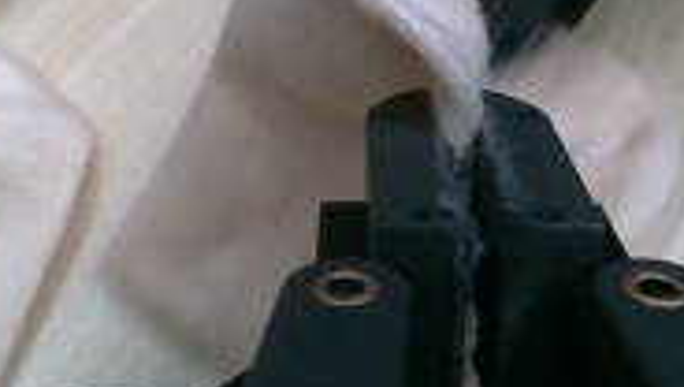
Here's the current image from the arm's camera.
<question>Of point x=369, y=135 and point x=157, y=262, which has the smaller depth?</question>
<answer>point x=369, y=135</answer>
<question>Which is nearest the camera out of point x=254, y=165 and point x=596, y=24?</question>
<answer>point x=254, y=165</answer>
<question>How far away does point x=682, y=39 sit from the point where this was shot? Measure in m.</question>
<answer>roughly 0.187 m</answer>
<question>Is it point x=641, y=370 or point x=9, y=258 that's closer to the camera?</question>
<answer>point x=641, y=370</answer>
